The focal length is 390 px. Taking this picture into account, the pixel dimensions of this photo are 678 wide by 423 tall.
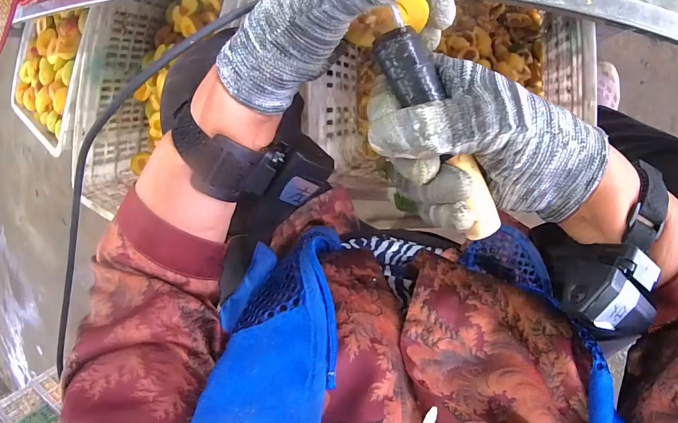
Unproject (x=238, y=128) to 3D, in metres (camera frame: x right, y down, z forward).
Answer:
(-0.054, -0.043, 0.198)

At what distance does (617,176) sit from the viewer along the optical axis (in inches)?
6.54

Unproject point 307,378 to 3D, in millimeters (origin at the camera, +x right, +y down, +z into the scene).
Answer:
(-15, 74, 159)

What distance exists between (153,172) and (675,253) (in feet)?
1.02

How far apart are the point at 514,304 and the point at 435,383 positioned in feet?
0.24

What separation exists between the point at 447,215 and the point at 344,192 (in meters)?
0.23

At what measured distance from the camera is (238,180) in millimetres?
215

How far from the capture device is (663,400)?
0.15 metres

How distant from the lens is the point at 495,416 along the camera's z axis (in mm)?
166

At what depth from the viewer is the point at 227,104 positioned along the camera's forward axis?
0.19m

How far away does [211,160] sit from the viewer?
0.666 ft

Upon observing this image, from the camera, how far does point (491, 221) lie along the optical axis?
0.19 metres

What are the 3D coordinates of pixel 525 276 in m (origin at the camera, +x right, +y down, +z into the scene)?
(0.159, 0.060, 0.303)

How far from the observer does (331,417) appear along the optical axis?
157mm

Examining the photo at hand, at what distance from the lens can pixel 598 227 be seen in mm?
185
